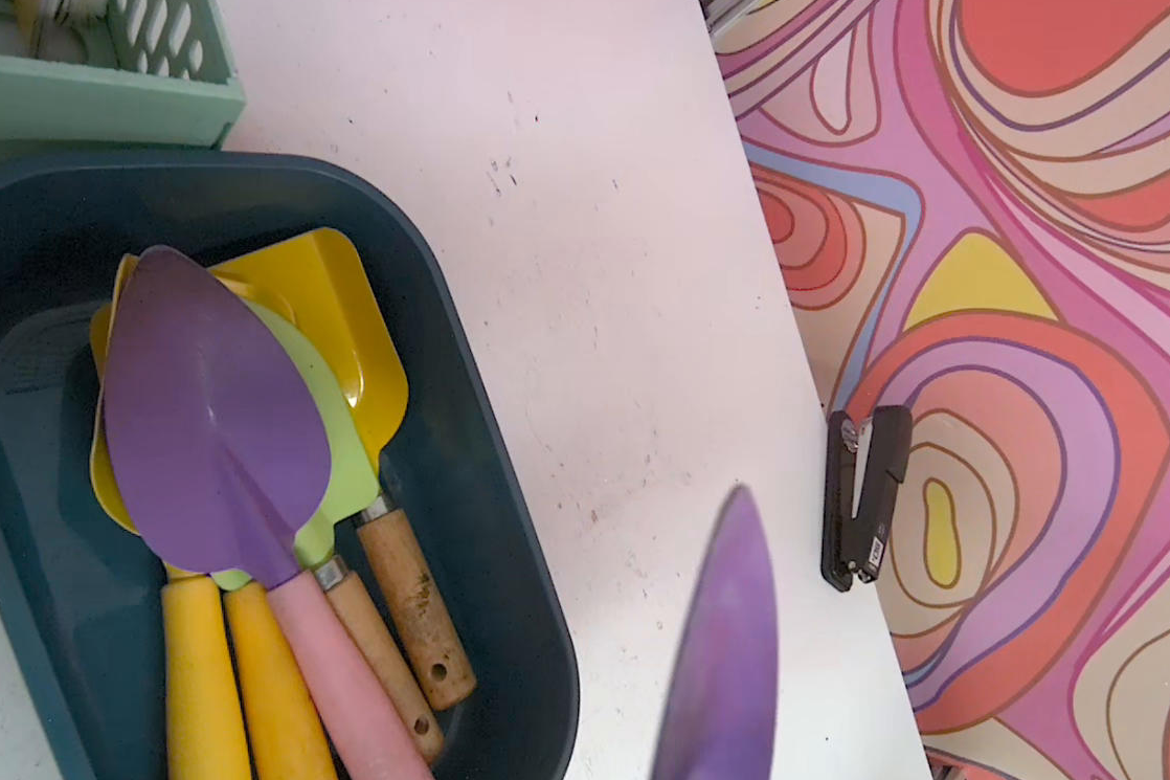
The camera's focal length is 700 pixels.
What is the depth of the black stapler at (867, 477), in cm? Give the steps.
Actual size ≈ 14.3 cm
Opposite edges: (863, 581), (871, 414)
Apparent size = sqrt((871 - 863)^2 + (581 - 414)^2) = 167 px
Depth = focal length * actual size / apparent size = 700 * 14.3 / 167 = 59.9 cm
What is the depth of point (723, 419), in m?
0.520
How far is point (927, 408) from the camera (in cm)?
63.0
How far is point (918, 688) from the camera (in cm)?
68.2
